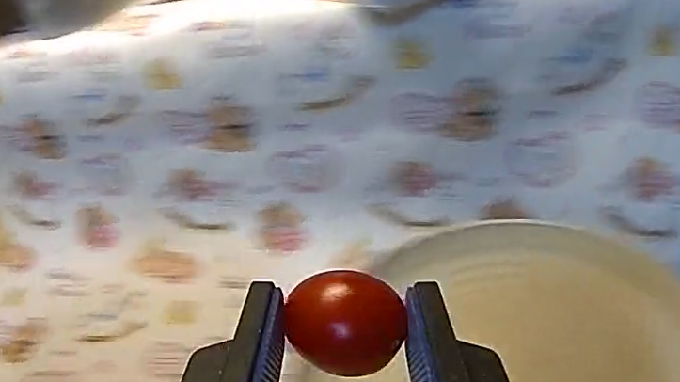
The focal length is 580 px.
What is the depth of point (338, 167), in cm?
32.3
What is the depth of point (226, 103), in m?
0.308
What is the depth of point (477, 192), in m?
0.320
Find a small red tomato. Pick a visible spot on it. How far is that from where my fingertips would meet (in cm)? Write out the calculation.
Where the fingertips would meet: pixel (349, 310), depth ≈ 12.9 cm
Small red tomato: pixel (345, 320), depth ≈ 11.3 cm
Forward = object depth − fingertip depth = 11.3 − 12.9 = -1.6 cm
Right of the fingertips ≈ -0.1 cm
Down from the fingertips ≈ -0.2 cm
Total distance = √(forward² + right² + down²) = √((-1.6)² + (-0.1)² + (-0.2)²) = 1.6 cm
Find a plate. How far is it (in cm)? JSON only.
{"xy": [596, 328], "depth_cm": 25.1}
